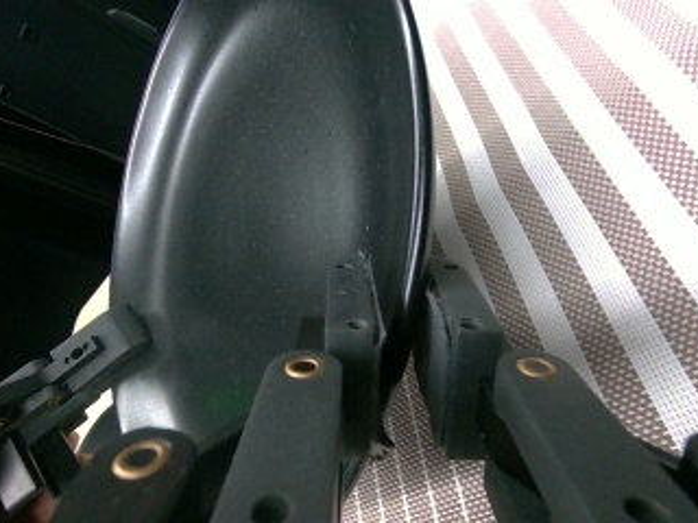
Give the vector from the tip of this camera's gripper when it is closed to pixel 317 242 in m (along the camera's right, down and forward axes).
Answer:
(-0.020, -0.013, 0.055)

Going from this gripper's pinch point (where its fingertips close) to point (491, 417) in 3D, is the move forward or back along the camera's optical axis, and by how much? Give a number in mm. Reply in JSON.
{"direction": "back", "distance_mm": 41}

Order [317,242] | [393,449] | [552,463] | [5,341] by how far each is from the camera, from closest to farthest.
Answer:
[552,463]
[317,242]
[393,449]
[5,341]

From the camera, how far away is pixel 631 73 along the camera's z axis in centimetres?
16.8

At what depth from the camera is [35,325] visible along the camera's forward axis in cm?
153.1

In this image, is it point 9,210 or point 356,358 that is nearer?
point 356,358

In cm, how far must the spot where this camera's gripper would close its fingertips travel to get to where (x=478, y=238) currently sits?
9.5

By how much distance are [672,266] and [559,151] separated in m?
0.062

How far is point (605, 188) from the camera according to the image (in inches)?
6.35

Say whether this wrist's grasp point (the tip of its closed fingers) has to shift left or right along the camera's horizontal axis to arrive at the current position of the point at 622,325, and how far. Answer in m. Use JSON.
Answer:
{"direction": "right", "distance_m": 0.074}

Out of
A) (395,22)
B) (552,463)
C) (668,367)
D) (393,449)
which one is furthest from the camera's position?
(393,449)

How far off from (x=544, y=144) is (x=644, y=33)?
50mm

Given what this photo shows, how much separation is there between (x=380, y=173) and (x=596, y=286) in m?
0.082

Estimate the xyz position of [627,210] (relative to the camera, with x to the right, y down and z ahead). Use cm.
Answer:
(9.1, -1.7, 15.4)

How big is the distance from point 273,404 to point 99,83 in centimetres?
187.3

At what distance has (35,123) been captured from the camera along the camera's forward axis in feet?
5.030

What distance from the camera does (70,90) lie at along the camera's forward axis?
1588mm

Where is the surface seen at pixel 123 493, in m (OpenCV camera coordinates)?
(-0.025, 0.025, 0.051)

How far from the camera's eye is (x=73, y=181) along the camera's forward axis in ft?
5.201

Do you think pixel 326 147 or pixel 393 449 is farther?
pixel 393 449

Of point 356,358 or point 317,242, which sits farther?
point 317,242

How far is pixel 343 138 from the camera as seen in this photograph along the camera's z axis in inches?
6.35

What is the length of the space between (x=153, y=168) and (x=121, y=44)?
5.404 feet

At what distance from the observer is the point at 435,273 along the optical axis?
9.2cm

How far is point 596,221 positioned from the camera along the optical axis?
0.160m

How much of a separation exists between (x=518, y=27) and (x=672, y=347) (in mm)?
159

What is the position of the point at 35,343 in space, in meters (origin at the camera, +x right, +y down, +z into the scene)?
(-1.009, 0.264, 1.522)
